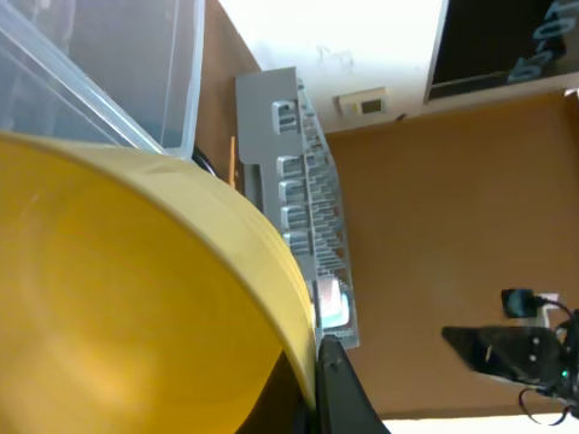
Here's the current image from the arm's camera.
Prompt: From where this photo was taken, how far away is the surface at (372, 400)? Use m.
Response: ~1.056 m

Prompt: Which is closer: the surface at (274, 308), the surface at (430, 311)?
Response: The surface at (274, 308)

Prompt: Estimate depth: the surface at (498, 116). Use m.
Response: ~1.116 m

Prompt: the camera and the surface at (333, 405) less than 0.04 m apart?
Response: No

